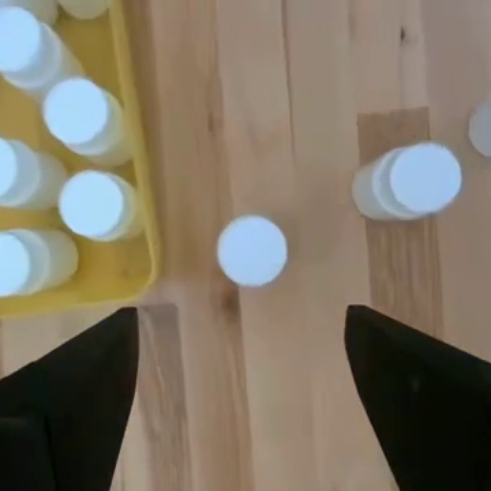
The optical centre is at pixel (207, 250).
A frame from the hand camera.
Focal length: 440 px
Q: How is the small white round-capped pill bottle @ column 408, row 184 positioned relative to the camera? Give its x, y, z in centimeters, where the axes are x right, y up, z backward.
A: (10.2, 3.3, -22.3)
